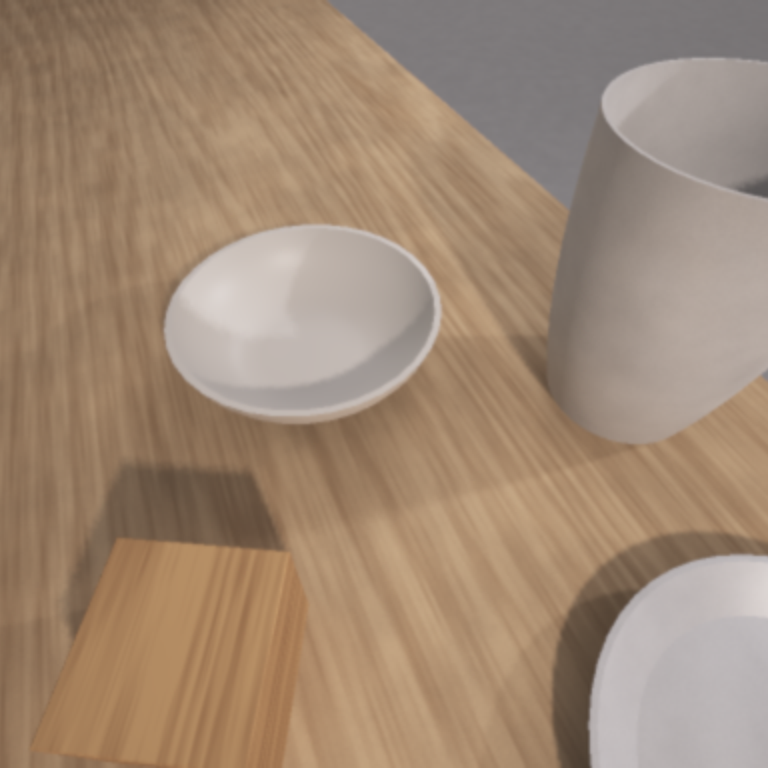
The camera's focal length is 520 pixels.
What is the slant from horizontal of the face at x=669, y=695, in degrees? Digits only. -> 0
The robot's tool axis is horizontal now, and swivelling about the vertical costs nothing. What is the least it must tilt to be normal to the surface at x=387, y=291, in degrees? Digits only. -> 44
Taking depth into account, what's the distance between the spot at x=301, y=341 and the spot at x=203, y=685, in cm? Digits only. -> 17.7
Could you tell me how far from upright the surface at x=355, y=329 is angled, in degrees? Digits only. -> 89
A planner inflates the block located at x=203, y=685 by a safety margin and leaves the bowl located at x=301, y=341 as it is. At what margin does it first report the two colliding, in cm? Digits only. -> 6.1
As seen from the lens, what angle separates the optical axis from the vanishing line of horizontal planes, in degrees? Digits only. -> 51
